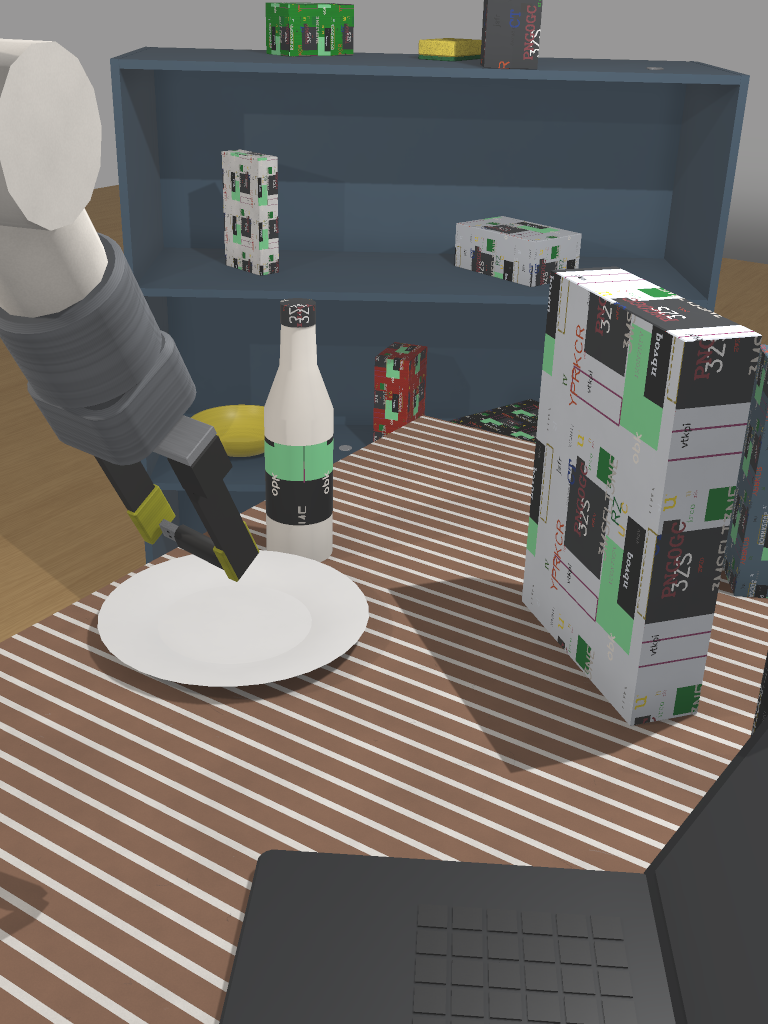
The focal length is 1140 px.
The depth of the plate seen at (233, 620) minus the depth of the plug seen at (191, 541) comes out to 29.9 cm.
The bottle seen at (299, 442) and the spot at (129, 566) differ in depth, and the closer of them is the bottle seen at (299, 442).
From the viewpoint of this photo, the box seen at (635, 483) is 76.5 cm away.
In this photo, of the spot at (62, 904) and the spot at (640, 565), the more distant one is the spot at (640, 565).
The spot at (261, 535) appears at a camera distance of 107.0 cm.
The spot at (249, 325) has a depth from the camera of 202.4 cm.
